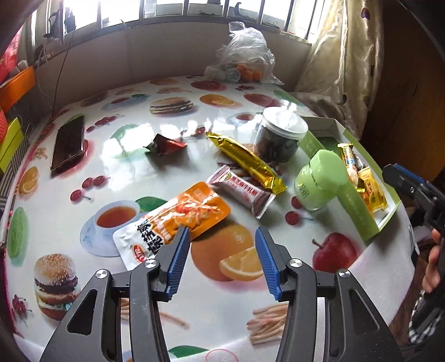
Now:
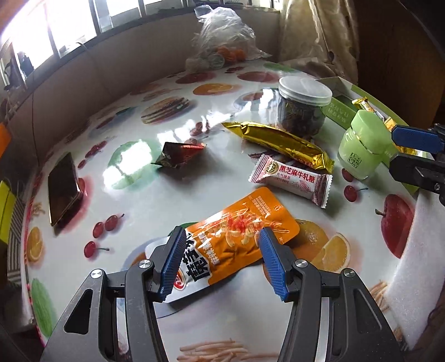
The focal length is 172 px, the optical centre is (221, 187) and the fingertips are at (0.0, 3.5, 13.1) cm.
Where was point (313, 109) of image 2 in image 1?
[285, 141]
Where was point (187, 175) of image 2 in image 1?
[165, 164]
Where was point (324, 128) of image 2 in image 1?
[295, 160]
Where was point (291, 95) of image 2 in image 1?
[267, 124]
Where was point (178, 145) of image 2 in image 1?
[165, 139]
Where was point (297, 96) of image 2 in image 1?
[271, 126]
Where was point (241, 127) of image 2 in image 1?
[218, 139]
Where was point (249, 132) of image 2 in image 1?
[223, 144]
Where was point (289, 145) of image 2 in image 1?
[250, 163]
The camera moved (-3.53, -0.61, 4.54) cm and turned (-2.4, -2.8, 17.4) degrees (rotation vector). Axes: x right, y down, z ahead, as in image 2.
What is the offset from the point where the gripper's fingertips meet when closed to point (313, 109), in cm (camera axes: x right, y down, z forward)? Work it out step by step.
In image 1: (285, 141)
Lens distortion: too large to triangulate
Estimated depth ≈ 16.2 cm
Right of the camera ≈ 10.6 cm
Down from the camera ≈ -8.9 cm
From the fingertips = (right, down, depth) - fingertips = (10.6, -8.9, 16.2) - (0.0, 3.5, 13.1) = (10.6, -12.4, 3.1) cm
Between the fingers? no
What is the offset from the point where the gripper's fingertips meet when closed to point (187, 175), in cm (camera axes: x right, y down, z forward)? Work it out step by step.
In image 1: (165, 164)
Lens distortion: too large to triangulate
Estimated depth ≈ 17.6 cm
Right of the camera = (x - centre x) × depth / focal length = (187 - 221) × 17.6 / 172 = -3.5 cm
Down from the camera = (y - centre y) × depth / focal length = (175 - 187) × 17.6 / 172 = -1.2 cm
From the fingertips = (right, down, depth) - fingertips = (-3.5, -1.2, 17.6) - (0.0, 3.5, 13.1) = (-3.5, -4.7, 4.5) cm
Between the fingers? no
